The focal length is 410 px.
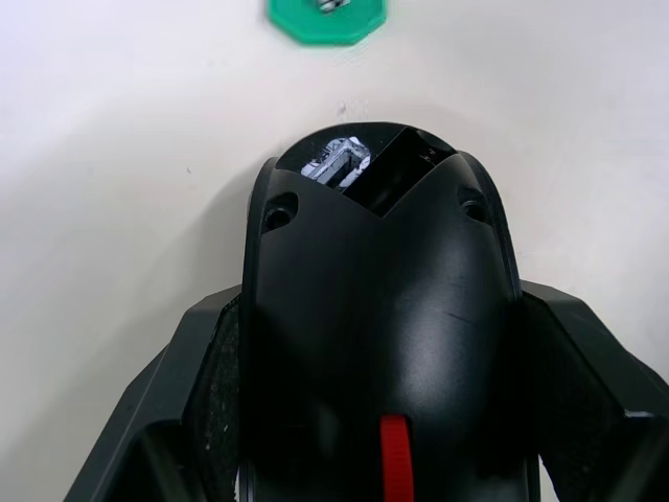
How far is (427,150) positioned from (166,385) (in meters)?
0.077

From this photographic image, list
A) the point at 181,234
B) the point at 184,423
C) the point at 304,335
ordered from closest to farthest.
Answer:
the point at 184,423, the point at 304,335, the point at 181,234

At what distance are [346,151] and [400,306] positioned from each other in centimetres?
4.0

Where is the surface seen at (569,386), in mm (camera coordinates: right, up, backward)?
(37, -22, -65)

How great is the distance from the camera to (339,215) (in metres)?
0.087

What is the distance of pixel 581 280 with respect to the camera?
4.65 inches

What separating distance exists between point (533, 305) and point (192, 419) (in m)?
0.064

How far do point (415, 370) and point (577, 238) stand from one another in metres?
0.081

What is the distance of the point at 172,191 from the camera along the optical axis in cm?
13.0

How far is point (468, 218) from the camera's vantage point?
8.8 cm

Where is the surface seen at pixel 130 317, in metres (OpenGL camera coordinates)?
(-0.056, -0.019, -0.113)

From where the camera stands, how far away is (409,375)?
7.4cm

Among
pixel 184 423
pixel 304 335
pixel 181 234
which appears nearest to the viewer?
pixel 184 423

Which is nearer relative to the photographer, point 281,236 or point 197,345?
point 197,345

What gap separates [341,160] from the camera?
9.5 cm

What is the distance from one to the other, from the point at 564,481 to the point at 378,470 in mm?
31

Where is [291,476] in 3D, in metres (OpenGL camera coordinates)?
(-0.008, -0.040, -0.072)

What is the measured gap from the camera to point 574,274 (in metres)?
0.119

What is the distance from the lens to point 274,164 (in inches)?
3.99

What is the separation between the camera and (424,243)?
8.4 cm

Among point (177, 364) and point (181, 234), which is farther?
point (181, 234)

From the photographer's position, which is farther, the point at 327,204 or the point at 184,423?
the point at 327,204

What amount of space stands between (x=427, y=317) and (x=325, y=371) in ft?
0.071
